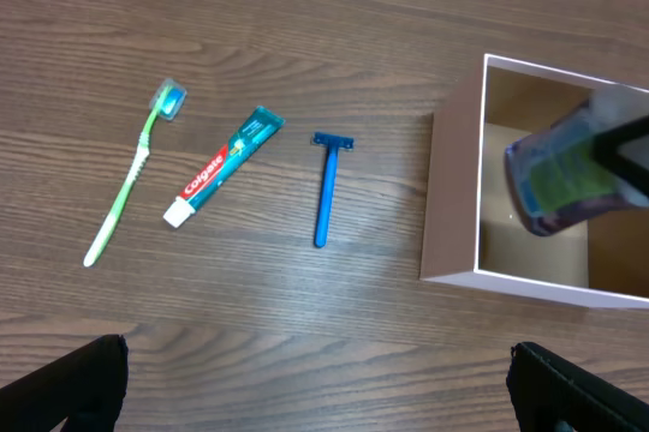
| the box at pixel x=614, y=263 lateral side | Right. |
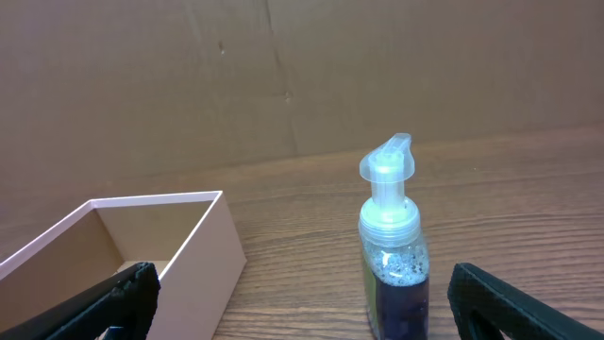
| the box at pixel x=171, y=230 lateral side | Left. |
